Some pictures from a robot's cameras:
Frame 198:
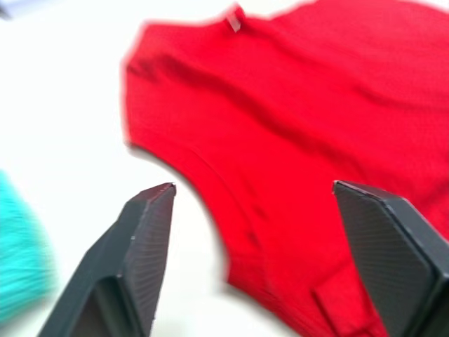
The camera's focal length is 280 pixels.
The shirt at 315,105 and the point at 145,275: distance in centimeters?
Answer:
20 cm
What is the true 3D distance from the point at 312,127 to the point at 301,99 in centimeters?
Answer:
3 cm
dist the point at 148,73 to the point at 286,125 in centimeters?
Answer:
14 cm
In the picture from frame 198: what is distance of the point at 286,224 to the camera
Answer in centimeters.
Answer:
16 cm
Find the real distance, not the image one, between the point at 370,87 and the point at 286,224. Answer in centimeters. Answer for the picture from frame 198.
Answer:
16 cm
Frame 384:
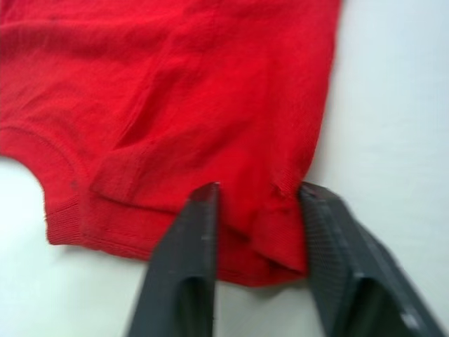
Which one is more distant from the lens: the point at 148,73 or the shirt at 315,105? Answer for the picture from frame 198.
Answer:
the point at 148,73
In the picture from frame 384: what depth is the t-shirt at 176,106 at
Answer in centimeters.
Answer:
12 cm
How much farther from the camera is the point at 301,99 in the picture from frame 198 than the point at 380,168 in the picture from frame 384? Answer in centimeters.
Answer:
14 cm
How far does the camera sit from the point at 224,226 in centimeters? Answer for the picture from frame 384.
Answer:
9 cm
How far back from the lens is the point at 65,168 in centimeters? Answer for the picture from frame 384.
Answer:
13 cm
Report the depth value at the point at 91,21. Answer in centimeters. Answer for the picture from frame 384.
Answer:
16 cm
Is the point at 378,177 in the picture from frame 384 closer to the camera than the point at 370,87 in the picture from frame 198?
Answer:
yes
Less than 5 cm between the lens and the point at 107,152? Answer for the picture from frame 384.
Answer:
no
